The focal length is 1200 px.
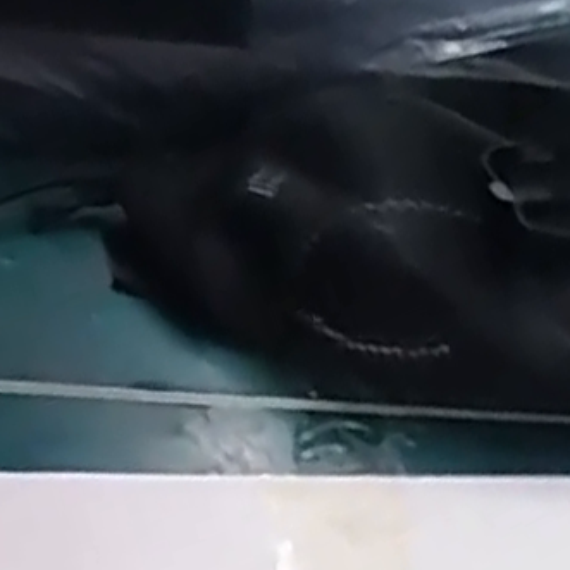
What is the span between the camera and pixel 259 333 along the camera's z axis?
1.338 feet

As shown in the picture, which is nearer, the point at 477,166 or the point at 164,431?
the point at 164,431

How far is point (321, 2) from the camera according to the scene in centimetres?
46.6

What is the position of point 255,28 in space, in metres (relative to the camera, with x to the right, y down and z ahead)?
(-0.012, -0.101, 0.468)

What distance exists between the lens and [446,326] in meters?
0.41

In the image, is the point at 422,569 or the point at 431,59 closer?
the point at 422,569

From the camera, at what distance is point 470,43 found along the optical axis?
0.47 meters

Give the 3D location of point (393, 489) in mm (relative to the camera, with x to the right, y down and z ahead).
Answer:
(33, 63, 371)

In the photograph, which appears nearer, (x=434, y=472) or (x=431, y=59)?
(x=434, y=472)

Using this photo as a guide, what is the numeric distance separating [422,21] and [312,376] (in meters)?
0.16

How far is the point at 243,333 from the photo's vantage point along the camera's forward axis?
409 millimetres

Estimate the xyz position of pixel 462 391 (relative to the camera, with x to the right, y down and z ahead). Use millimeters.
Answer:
(60, 36, 408)

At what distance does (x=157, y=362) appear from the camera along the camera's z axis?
40.4 cm

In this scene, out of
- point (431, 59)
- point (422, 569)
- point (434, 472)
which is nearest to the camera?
point (422, 569)

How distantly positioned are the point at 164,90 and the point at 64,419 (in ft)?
0.54

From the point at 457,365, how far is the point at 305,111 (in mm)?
114

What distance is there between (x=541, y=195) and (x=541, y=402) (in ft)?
0.25

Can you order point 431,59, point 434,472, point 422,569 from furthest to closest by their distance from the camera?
point 431,59 → point 434,472 → point 422,569

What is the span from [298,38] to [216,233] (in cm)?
9.6

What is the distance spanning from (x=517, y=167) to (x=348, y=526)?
0.16m

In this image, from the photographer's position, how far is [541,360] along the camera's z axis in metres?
0.41

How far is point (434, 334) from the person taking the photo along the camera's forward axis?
40.8 centimetres
